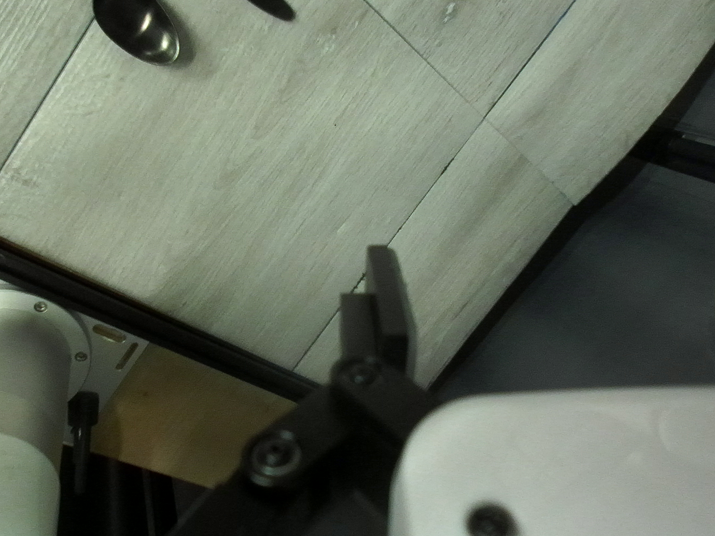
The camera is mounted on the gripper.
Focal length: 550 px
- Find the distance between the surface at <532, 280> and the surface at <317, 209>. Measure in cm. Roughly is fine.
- 32 cm
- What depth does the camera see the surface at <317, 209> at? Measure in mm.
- 494 mm
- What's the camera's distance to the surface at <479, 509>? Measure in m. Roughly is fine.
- 0.07 m
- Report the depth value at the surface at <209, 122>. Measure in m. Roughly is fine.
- 0.43 m
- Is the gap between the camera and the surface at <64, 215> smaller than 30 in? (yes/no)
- yes
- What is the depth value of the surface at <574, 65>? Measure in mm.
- 530 mm
